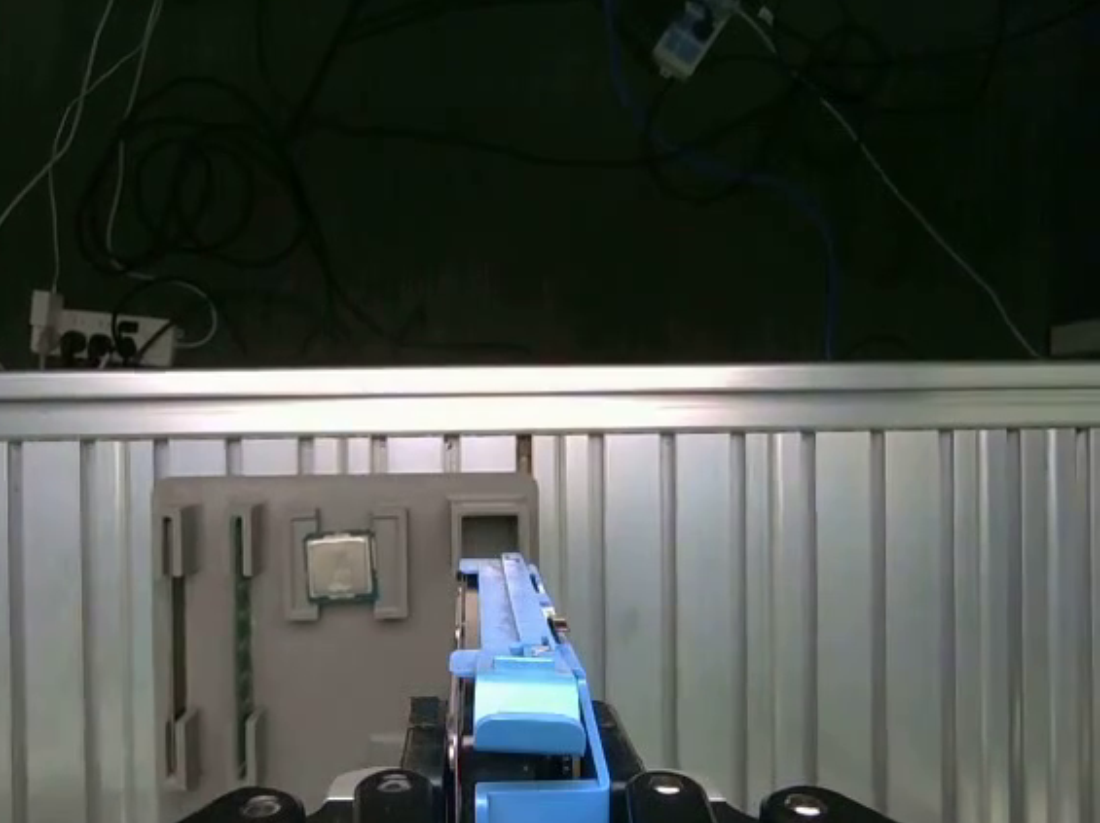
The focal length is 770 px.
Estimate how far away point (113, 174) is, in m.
1.244
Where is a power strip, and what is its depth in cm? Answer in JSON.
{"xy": [69, 335], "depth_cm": 121.5}
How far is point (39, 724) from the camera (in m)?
0.418
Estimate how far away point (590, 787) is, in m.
0.117
